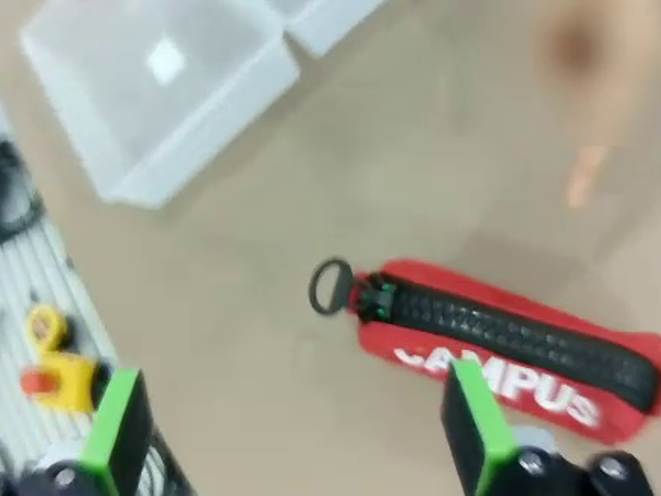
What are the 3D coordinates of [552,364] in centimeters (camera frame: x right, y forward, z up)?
(12.5, 28.9, -6.5)

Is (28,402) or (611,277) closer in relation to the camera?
(611,277)

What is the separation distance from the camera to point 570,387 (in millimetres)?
335

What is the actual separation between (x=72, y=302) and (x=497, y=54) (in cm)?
61.7

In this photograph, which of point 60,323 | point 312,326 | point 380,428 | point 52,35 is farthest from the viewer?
point 60,323

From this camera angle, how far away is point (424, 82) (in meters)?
0.453

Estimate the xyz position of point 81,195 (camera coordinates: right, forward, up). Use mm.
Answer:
(-269, 555, 55)

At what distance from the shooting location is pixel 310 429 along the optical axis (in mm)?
426

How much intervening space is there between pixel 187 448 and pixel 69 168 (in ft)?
1.104

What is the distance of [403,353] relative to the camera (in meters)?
0.389

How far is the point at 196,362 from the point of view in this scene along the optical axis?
0.470m

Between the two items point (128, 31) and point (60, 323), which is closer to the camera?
point (128, 31)

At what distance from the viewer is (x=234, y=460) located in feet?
1.449

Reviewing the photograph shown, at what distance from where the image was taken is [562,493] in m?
0.092

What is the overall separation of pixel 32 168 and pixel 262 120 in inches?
12.23

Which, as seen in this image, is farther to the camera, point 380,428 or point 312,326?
point 312,326

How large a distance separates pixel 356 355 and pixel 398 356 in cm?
4.2

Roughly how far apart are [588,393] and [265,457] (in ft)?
0.857

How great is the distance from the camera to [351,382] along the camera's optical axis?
1.390 ft

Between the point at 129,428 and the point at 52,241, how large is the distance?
0.716 metres

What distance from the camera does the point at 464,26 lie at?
45.1 cm

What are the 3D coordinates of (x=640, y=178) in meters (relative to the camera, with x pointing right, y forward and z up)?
(0.241, 0.380, 0.050)

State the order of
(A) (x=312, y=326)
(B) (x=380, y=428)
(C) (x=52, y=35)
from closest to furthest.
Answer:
(B) (x=380, y=428) → (A) (x=312, y=326) → (C) (x=52, y=35)
